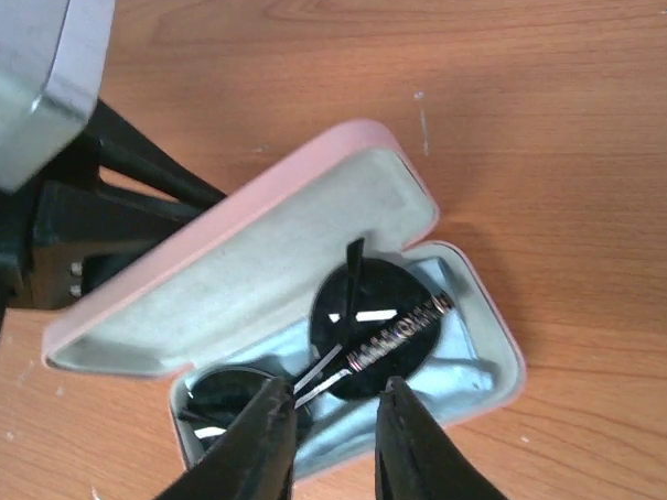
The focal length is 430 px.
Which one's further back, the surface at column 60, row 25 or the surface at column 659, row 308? The surface at column 659, row 308 is the more distant one.
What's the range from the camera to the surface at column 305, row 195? Maybe 5.2 in.
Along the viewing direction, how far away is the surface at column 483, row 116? Roughly 7.7 in.
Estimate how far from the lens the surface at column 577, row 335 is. Roughly 6.5 in from the viewpoint.
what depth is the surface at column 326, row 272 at The camera is 7.3 in from the surface at column 326, row 272.
